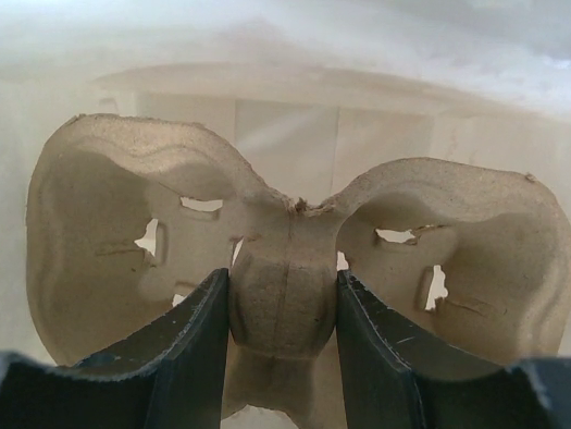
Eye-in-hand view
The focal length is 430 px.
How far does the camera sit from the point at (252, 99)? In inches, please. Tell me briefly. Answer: I'd say 11.6 inches.
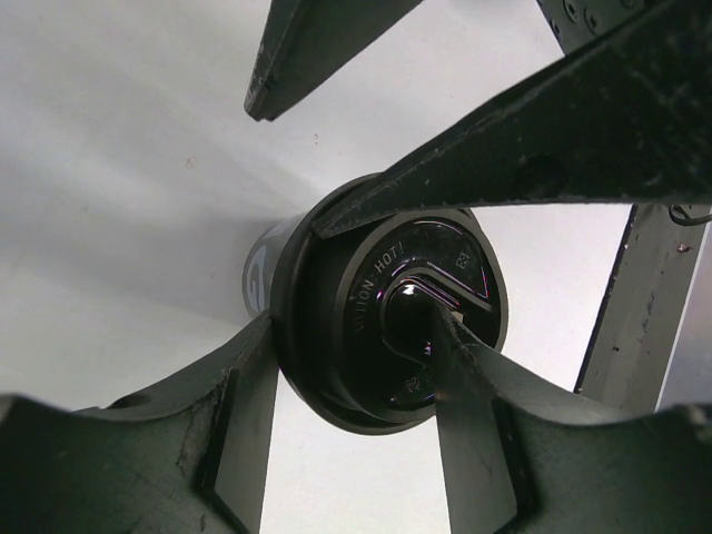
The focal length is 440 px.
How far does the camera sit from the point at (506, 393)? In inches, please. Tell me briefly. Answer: I'd say 3.2 inches.
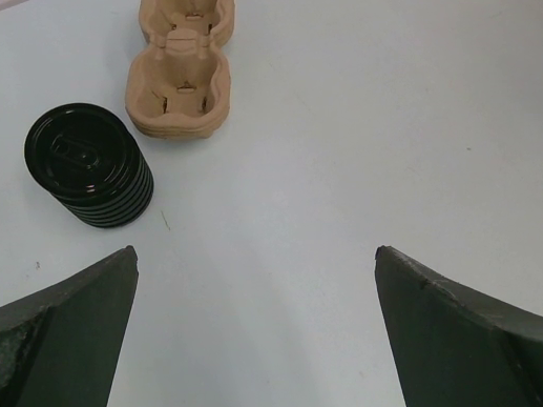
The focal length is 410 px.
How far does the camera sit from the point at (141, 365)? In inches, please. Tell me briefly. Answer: I'd say 14.8 inches.
